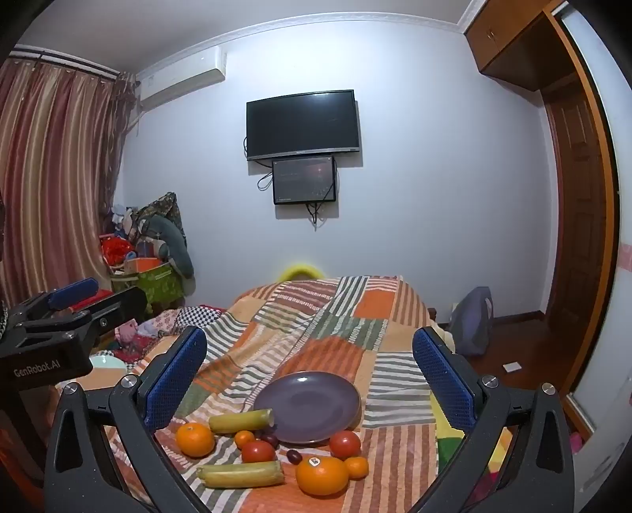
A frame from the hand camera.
Q1. Depth-wise, the point at column 409, row 225 or the point at column 171, row 386: which comes first?
(A) the point at column 409, row 225 (B) the point at column 171, row 386
A1. (B) the point at column 171, row 386

Q2. Give me the direct distance from the point at column 441, row 425 to the point at column 409, row 225.
(A) 4.88 m (B) 2.55 m (C) 1.34 m
A2. (C) 1.34 m

Q3. Let me know whether the point at column 441, row 425 is farther from the camera than 0.5 m.
(A) No (B) Yes
A3. (A) No

Q4. What distance separates the point at column 257, row 185 from the camera?
(A) 0.94 m (B) 1.55 m
A4. (B) 1.55 m

Q5. How far away does the point at column 407, row 221 sit from the point where this was shot?
(A) 1.46 m (B) 0.64 m (C) 0.96 m
A5. (A) 1.46 m

Q6. How far does the point at column 313, row 264 lie from the point of view of this shot?
(A) 1.62 m (B) 1.04 m (C) 2.51 m (D) 3.90 m
A6. (A) 1.62 m

Q7. I'd like the distance from the camera to the point at column 132, row 168.
(A) 1.67 m (B) 0.47 m (C) 0.88 m (D) 3.14 m
A7. (A) 1.67 m

